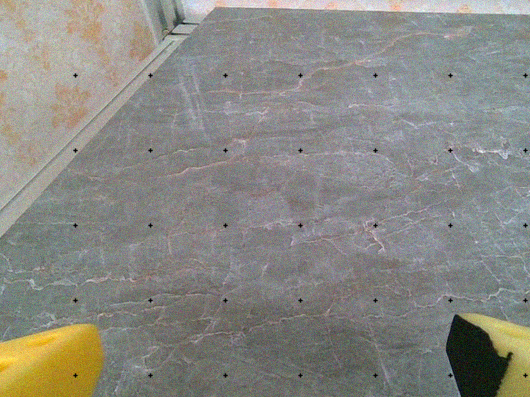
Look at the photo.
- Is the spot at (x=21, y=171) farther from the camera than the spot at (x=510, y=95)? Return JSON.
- {"answer": true}
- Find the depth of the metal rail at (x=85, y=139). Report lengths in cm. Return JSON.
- {"answer_cm": 28.4}
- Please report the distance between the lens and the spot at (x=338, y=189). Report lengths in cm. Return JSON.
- {"answer_cm": 22.0}
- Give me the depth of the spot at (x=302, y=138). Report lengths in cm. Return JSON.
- {"answer_cm": 25.6}
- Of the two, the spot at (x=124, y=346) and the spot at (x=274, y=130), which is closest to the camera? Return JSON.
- {"answer": "spot at (x=124, y=346)"}
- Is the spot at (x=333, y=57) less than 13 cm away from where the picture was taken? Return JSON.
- {"answer": false}
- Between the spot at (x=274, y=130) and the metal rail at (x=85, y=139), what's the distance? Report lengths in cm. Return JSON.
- {"answer_cm": 15.2}
